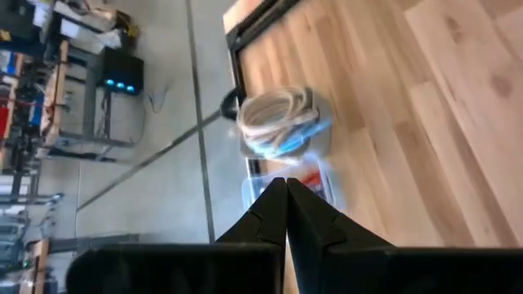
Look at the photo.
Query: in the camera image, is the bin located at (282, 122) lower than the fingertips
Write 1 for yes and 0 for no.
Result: 0
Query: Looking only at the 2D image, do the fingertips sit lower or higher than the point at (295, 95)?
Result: Lower
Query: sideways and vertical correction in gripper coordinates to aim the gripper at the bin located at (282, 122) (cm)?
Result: Right: 2.2 cm and down: 6.1 cm
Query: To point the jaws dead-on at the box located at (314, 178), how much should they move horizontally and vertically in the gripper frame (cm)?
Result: Right: 9.3 cm and down: 18.6 cm
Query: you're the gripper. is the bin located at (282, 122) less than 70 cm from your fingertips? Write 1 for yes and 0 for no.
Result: 1
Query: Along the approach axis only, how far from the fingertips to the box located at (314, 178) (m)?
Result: 0.393 m
